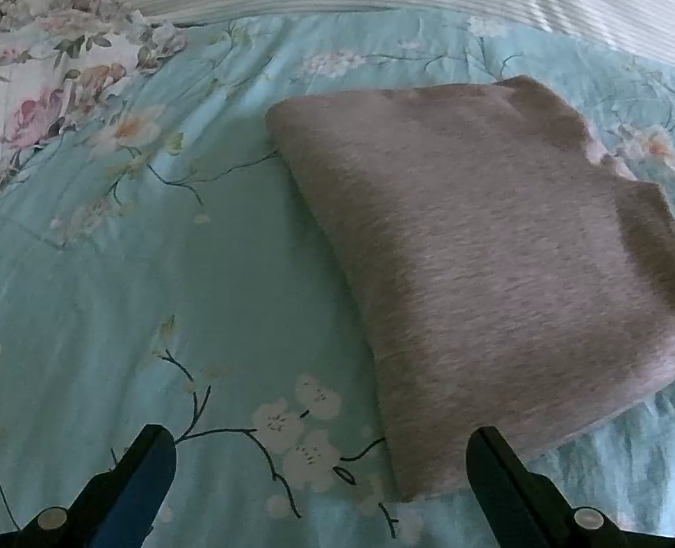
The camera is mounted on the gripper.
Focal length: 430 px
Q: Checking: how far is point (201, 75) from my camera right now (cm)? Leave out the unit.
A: 46.3
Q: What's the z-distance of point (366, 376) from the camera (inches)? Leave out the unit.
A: 8.0
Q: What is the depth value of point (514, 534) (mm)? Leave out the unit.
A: 78
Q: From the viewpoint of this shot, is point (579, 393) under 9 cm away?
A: No
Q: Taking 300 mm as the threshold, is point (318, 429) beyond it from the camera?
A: No
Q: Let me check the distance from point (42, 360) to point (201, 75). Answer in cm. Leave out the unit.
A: 38.3
